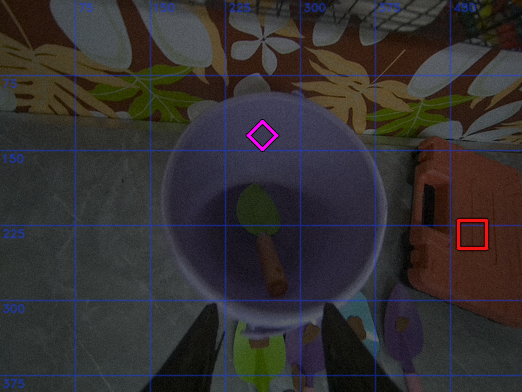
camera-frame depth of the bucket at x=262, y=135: 27 centimetres
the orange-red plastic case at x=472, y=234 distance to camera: 35 centimetres
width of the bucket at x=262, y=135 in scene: 21 centimetres
